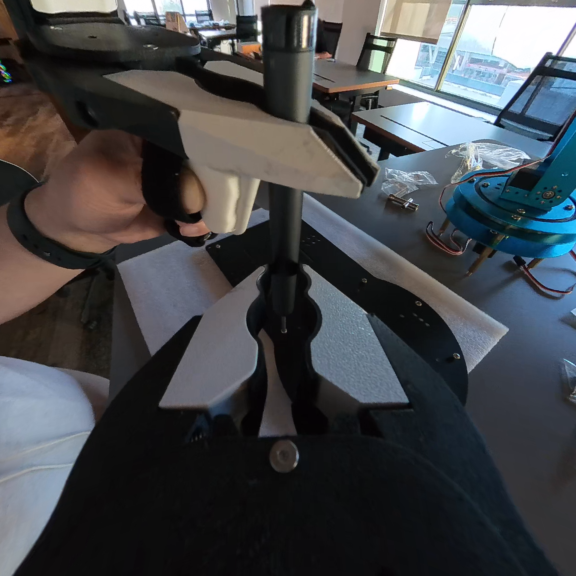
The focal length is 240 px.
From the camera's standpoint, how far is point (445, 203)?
1.221 ft

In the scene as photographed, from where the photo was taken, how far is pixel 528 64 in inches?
99.40

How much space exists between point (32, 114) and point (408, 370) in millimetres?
6384

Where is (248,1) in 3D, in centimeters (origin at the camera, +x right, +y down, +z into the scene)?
(-78.2, -571.8, 482.5)

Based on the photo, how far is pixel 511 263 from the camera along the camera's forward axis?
11.39 inches

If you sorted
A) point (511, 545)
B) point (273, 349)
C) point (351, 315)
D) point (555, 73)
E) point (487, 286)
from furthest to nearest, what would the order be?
point (555, 73) > point (487, 286) > point (273, 349) > point (351, 315) > point (511, 545)

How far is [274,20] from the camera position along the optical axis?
0.068 metres

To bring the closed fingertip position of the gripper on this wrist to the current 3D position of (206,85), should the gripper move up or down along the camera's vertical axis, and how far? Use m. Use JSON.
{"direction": "up", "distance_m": 0.076}

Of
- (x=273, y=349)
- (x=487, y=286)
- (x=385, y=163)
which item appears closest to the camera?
(x=273, y=349)

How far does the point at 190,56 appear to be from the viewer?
0.117 m

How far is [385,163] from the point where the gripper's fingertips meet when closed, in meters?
0.425

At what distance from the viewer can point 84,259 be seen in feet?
0.624

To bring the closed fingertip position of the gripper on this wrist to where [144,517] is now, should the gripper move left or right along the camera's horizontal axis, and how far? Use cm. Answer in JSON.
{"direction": "left", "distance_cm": 2.3}

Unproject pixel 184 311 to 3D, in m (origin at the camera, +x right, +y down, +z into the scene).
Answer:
(-0.103, 0.024, 0.242)

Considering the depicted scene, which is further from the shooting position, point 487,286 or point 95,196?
point 487,286

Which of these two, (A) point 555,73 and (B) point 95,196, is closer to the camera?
(B) point 95,196

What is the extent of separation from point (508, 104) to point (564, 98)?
337 millimetres

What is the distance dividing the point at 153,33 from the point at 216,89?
5.9cm

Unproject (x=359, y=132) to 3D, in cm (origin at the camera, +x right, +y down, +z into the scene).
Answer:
(87.7, -191.9, 297.6)

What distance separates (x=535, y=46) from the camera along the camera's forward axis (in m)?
2.443

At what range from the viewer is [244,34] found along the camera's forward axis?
14.557ft

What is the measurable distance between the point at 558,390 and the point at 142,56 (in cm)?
34.9

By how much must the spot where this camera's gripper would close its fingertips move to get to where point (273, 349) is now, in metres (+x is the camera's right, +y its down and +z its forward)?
(-0.011, 0.068, 0.062)

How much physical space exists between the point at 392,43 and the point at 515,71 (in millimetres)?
1541

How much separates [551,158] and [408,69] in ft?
16.265

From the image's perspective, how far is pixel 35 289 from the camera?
212 millimetres
